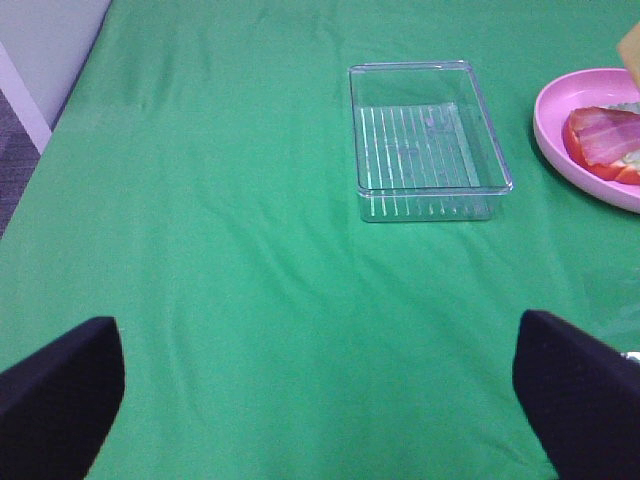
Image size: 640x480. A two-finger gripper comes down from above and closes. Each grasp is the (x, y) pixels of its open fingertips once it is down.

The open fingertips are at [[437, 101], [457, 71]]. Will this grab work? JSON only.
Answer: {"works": true}

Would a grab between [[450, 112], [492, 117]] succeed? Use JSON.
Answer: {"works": true}

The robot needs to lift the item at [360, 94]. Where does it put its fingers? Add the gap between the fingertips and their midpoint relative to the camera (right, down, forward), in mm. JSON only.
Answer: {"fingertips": [[451, 130], [500, 126]], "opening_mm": 51, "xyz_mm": [164, -93, 514]}

